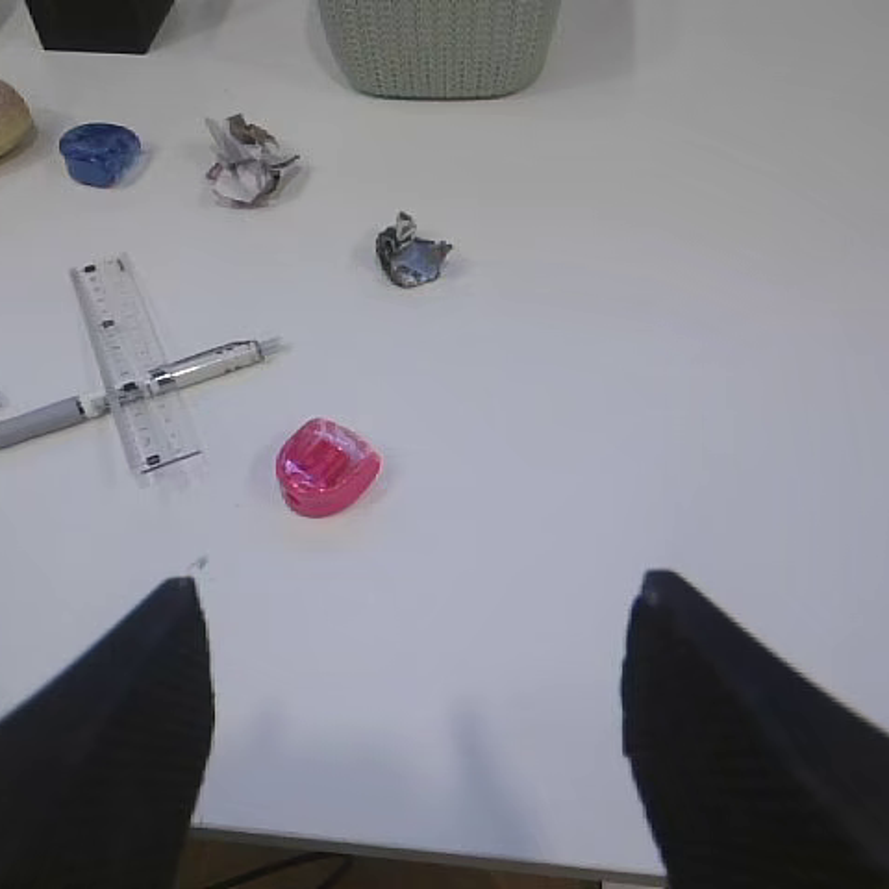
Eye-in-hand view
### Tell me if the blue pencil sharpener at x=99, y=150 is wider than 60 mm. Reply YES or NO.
NO.

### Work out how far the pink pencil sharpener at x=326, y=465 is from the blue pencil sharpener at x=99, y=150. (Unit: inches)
About 10.2 in, straight-line.

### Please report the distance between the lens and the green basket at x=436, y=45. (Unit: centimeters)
51.8 cm from the camera.

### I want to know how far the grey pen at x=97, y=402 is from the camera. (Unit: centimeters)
40.9 cm from the camera.

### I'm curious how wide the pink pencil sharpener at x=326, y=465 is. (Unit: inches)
Close to 1.7 in.

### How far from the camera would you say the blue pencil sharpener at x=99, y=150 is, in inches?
20.2 in.

